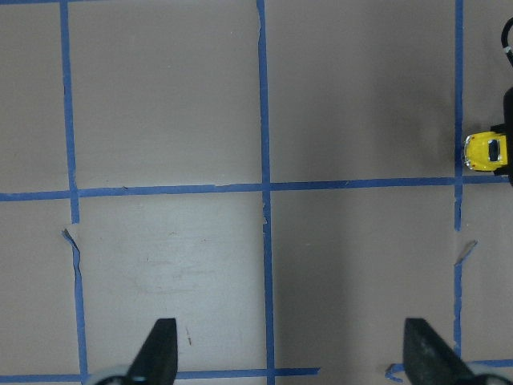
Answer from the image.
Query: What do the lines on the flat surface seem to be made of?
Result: They seem to be made of strips of adhesive tape.
Query: Where does the spot near column 485, row 151 sit laterally compared with the fingertips?
Result: 24.5cm to the right.
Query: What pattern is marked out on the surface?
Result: A grid of blue lines
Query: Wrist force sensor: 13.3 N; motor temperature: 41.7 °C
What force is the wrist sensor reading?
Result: The wrist force sensor reads 13.3 N.
Query: From the wrist camera's point of view, how high or low is the spot near column 485, row 151 relative to the gripper's aim?
Result: The spot near column 485, row 151 is 7.7cm up.
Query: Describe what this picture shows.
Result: A plain grey surface is divided into a grid by blue lines, with a small yellow and black object at the right edge and dark gripper parts at the bottom.
